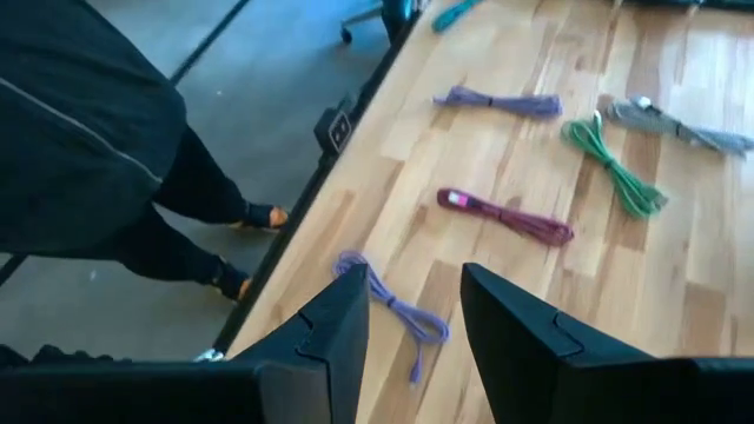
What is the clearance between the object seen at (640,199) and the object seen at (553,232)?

7.4 centimeters

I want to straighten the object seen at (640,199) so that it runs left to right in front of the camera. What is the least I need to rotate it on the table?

73°

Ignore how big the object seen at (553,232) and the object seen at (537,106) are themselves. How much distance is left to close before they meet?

15.3 centimeters

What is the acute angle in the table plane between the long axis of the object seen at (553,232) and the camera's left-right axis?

26°

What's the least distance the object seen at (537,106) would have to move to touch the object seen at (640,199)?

2.4 centimeters

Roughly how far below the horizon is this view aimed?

61°

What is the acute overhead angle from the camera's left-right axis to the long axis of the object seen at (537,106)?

16°

